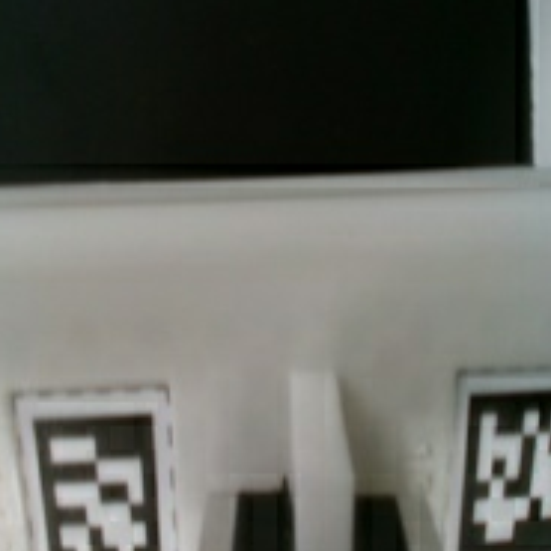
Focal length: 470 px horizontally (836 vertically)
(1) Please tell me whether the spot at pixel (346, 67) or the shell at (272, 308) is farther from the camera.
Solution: My answer is the spot at pixel (346, 67).
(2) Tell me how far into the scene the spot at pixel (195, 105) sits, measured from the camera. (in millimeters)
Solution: That's 126 millimeters.
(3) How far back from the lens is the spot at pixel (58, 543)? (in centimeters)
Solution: The camera is 7.3 centimeters from the spot at pixel (58, 543).
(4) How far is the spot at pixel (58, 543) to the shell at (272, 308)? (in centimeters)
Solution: The distance is about 3.9 centimeters.
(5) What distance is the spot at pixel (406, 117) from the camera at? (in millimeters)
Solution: It's 129 millimeters away.
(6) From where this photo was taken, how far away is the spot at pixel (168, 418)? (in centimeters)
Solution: About 7.0 centimeters.
